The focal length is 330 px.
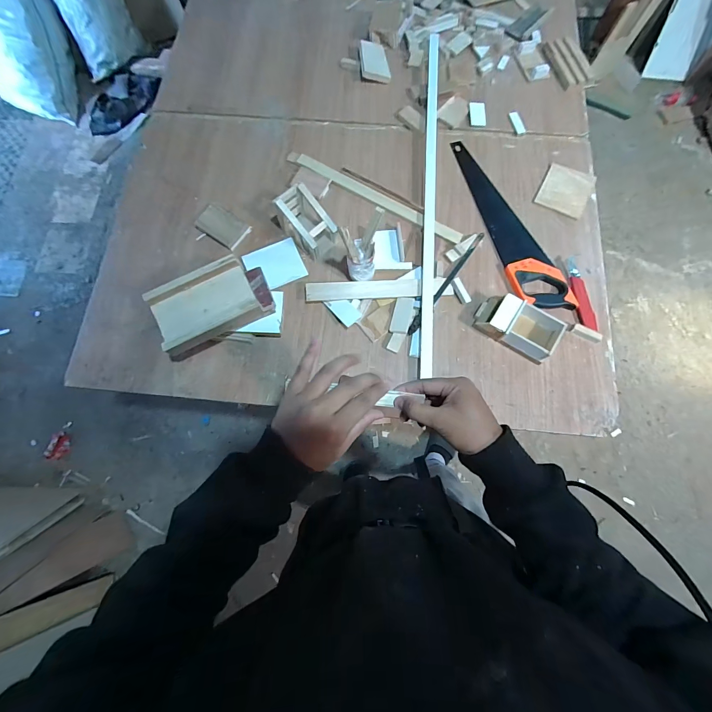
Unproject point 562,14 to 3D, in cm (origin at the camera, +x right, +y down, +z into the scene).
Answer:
(64.4, -106.3, 102.5)

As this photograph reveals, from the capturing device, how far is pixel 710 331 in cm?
152.4

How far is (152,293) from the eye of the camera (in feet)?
2.113

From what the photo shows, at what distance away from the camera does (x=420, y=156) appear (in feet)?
2.894

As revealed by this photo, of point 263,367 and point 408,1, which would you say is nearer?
point 263,367

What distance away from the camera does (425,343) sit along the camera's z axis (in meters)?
0.724

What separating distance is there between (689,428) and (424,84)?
1.694m

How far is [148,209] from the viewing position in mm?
823

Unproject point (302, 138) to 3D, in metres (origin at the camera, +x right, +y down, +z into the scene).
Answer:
(-0.146, -0.595, 0.900)

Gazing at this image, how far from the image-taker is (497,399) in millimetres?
714

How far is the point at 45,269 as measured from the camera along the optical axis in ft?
5.364

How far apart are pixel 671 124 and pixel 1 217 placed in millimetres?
3774

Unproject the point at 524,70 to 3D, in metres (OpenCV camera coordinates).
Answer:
(0.489, -0.828, 0.954)

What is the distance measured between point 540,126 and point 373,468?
130.4 centimetres

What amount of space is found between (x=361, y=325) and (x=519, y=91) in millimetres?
848

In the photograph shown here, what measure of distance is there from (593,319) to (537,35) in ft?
3.033

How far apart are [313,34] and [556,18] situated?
0.754 m

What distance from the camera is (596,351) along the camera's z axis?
72.9cm

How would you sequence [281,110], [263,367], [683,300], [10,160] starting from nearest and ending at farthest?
1. [263,367]
2. [281,110]
3. [683,300]
4. [10,160]

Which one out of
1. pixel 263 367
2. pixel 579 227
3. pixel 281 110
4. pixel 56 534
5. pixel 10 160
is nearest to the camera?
pixel 263 367

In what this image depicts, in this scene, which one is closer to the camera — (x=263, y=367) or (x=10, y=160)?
(x=263, y=367)

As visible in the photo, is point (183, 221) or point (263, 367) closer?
point (263, 367)

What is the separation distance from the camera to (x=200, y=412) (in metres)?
1.438
